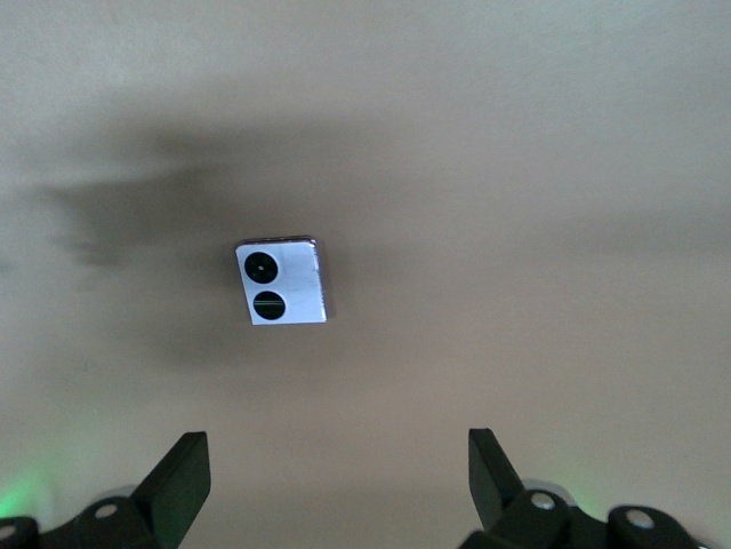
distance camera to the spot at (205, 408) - 505 mm
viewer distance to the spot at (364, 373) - 463 mm
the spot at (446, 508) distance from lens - 538 mm
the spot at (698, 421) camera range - 450 mm
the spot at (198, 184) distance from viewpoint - 392 mm
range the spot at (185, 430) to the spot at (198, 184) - 302 mm
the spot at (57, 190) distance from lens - 406 mm
